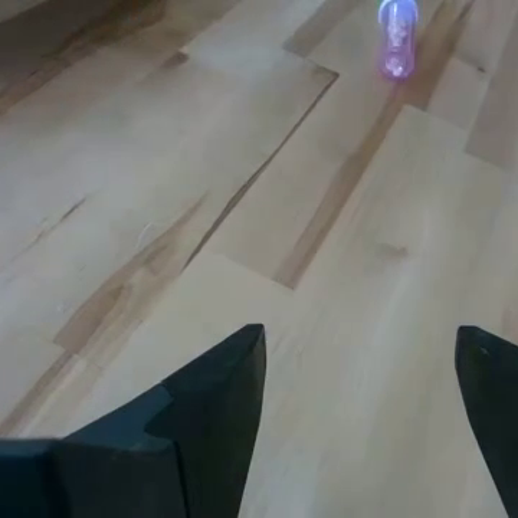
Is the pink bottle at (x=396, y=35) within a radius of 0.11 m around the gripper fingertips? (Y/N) N
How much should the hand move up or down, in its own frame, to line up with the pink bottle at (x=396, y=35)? up: 0.093 m
